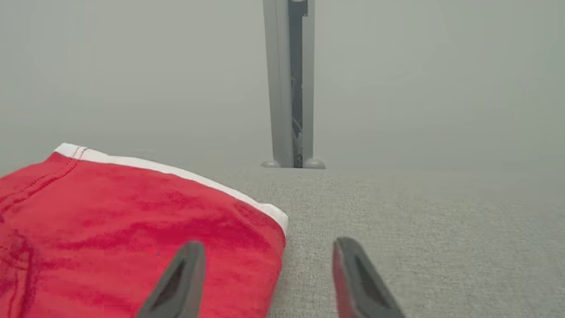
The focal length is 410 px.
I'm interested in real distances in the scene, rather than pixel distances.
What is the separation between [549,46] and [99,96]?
2.255 feet

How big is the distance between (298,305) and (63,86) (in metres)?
0.65

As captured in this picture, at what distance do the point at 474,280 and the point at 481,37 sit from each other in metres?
0.46

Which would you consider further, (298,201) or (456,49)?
(456,49)

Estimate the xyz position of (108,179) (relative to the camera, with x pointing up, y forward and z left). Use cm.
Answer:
(-1.3, 24.6, 10.7)

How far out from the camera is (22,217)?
0.22 m

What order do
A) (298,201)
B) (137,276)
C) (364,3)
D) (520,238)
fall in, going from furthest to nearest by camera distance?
(364,3), (298,201), (520,238), (137,276)

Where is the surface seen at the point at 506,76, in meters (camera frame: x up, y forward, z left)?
(0.116, 0.617, -0.319)

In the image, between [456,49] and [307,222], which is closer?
[307,222]

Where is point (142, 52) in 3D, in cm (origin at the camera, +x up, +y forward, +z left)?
(16.6, 66.1, 22.2)

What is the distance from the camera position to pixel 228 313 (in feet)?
0.62

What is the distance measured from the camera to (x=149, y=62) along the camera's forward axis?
2.187ft

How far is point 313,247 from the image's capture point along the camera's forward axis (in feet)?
0.90

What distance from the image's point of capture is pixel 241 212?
239mm

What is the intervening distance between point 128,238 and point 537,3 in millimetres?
604

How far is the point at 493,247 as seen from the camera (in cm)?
27.5

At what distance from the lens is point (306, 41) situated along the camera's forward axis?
0.64 meters

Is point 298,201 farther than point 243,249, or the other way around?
point 298,201

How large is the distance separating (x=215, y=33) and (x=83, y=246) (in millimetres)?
487

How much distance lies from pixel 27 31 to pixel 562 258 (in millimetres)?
767

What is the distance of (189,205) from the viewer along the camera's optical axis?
0.23 m

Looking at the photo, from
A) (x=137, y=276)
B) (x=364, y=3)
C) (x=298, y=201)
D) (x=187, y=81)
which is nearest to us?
(x=137, y=276)

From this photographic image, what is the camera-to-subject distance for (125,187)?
24.2 cm
